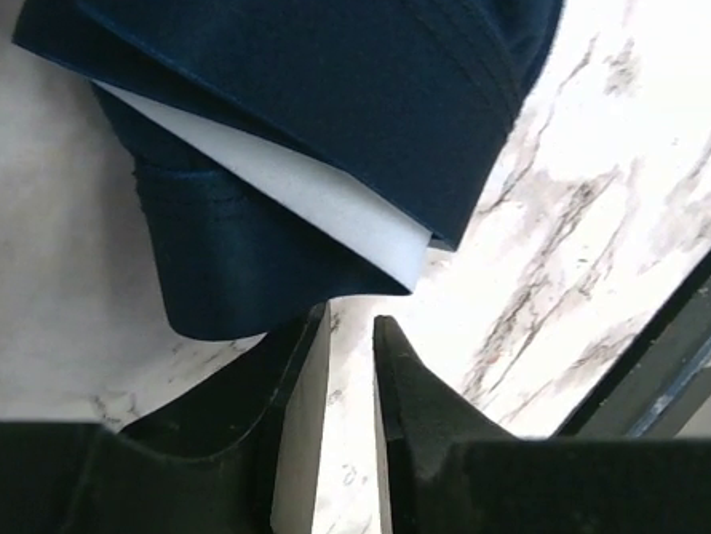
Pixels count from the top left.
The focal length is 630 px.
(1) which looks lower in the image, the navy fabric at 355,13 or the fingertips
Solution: The fingertips.
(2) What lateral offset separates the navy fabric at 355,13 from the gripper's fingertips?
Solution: 0.4 cm right.
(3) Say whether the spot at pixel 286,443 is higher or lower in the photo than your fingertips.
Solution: Lower.
